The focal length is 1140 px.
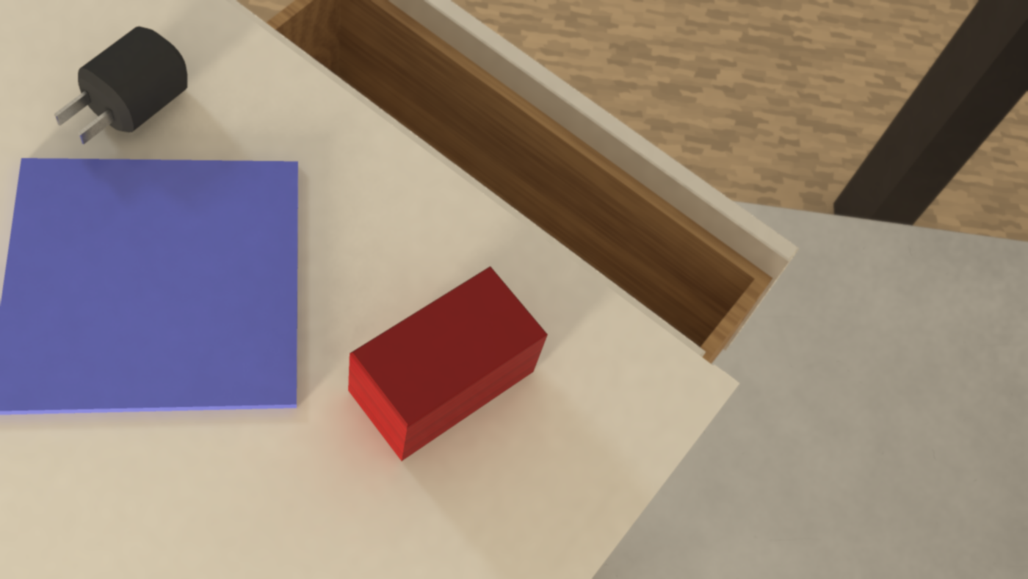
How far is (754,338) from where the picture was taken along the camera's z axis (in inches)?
43.43

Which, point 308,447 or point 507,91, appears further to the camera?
point 507,91

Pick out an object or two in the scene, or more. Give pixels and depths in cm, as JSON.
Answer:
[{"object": "box", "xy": [445, 361], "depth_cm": 39.0}]

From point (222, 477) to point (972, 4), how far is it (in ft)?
7.799

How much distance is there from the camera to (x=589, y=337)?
0.440 metres

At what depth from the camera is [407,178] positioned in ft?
1.519

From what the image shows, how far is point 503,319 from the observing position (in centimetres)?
40.0

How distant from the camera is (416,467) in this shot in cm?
40.6

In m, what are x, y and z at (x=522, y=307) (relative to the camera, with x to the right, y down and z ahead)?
(0.003, 0.006, 0.404)

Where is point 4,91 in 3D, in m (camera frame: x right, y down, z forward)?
(-0.203, -0.079, 0.455)

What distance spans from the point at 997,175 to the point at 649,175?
174.2cm

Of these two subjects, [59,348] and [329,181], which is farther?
[329,181]

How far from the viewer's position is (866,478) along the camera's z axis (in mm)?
1049

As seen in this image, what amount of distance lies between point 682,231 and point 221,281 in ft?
1.104

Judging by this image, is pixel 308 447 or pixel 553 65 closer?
pixel 308 447

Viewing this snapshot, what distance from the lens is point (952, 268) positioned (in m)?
1.176

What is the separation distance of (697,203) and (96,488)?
1.303 feet

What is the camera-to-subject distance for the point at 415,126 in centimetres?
80.3
